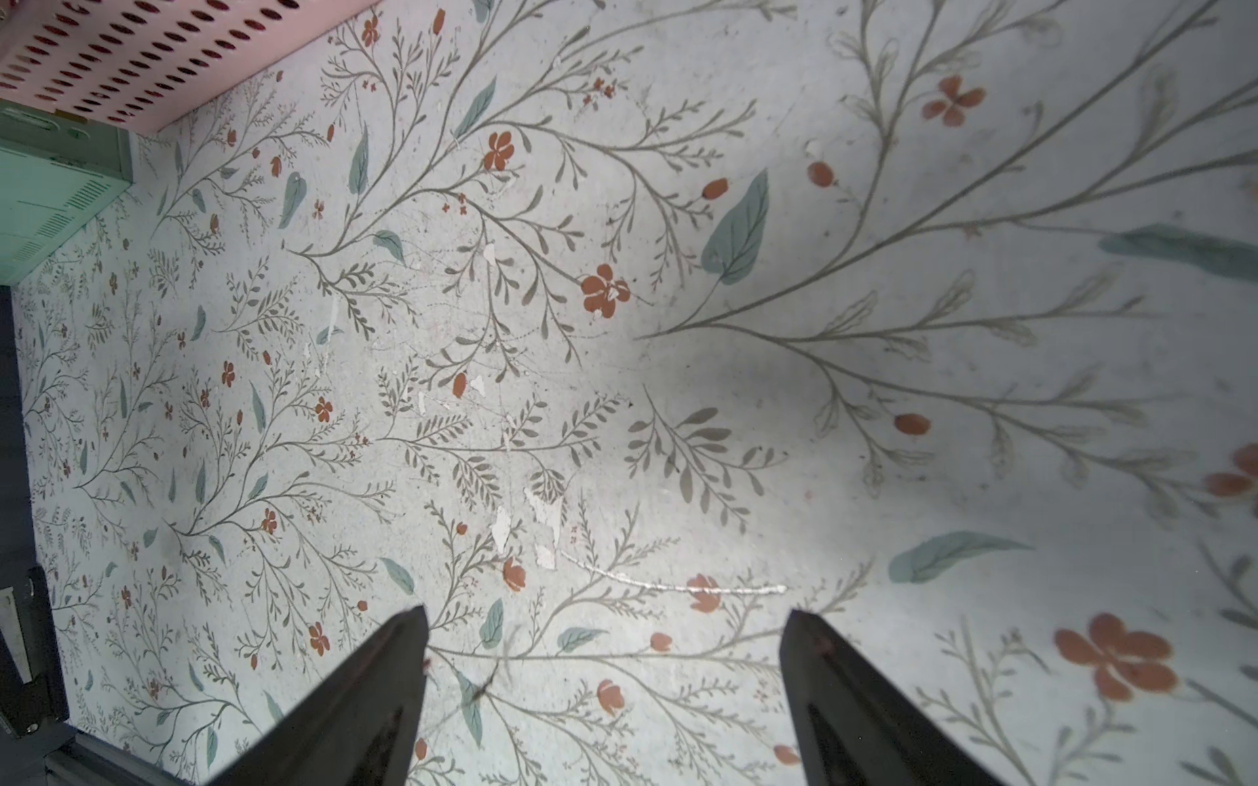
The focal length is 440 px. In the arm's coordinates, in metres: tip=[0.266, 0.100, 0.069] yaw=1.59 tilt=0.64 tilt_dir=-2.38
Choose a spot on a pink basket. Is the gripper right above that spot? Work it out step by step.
Pink basket: at (124, 63)
Where the gripper would land: (703, 543)
Gap right in the image ~ -0.356 m
Gap up in the image ~ 0.237 m
Image right, in the arm's axes = (cos(yaw), sin(yaw)) = (cos(1.59), sin(1.59)) = (-0.019, 1.000)
Image up, in the arm's axes = (-sin(yaw), cos(yaw)) = (-1.000, -0.019)
Move = gap right * image right + gap up * image up = -0.356 * (-0.019, 1.000) + 0.237 * (-1.000, -0.019) = (-0.230, -0.361) m
Target = tip + move = (0.266, 0.100) + (-0.230, -0.361) = (0.036, -0.261) m
Length of the move = sqrt((-0.230)**2 + (-0.361)**2) = 0.428 m
Lined up (within 0.02 m)? 0.428 >= 0.02, so no
